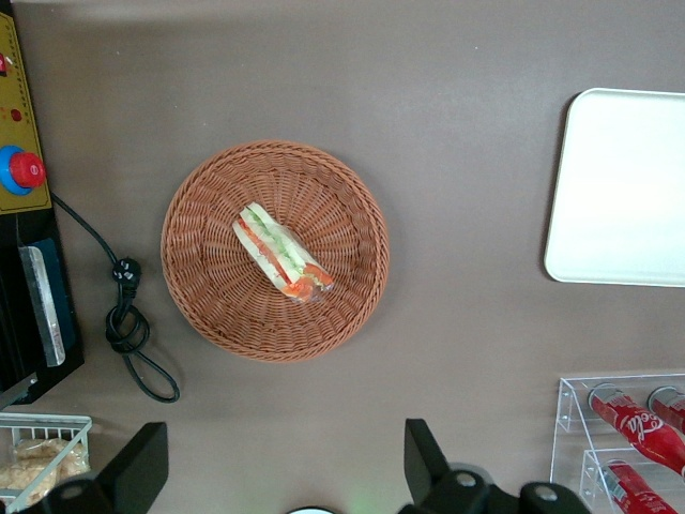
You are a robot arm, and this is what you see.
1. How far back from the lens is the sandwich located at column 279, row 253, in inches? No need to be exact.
19 in
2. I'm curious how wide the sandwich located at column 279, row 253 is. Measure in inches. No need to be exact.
2 in
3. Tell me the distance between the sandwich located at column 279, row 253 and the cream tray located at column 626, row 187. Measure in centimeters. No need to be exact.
49 cm
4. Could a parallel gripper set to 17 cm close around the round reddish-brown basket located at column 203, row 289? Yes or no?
no
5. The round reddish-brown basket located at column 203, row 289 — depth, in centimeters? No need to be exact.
57 cm
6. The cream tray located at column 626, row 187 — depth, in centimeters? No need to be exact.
58 cm
